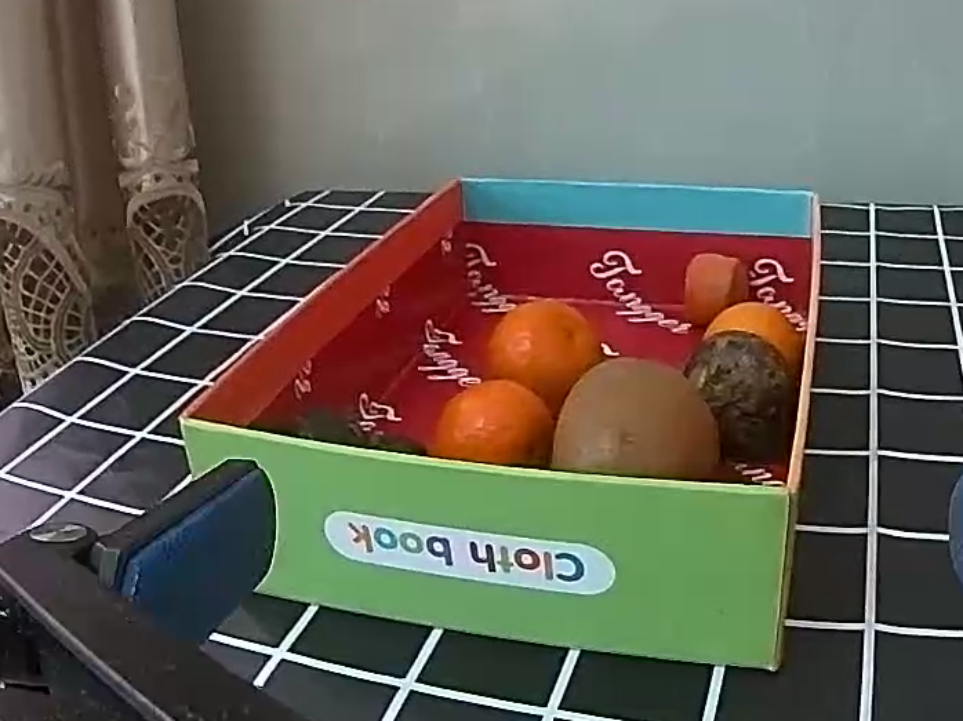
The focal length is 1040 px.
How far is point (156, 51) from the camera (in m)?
0.65
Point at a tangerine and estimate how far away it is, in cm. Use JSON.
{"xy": [497, 419], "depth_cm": 31.2}
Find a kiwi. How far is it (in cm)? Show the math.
Pixel: (635, 419)
Edge pixels: (560, 411), (716, 424)
Size in pixels = sqrt((716 - 560)^2 + (424 - 411)^2) = 157 px
Actual size ≈ 4.7 cm
Distance from the camera = focal length * actual size / size in pixels = 1040 * 4.7 / 157 = 31.1 cm
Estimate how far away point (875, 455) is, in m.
0.35
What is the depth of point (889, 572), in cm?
29.1
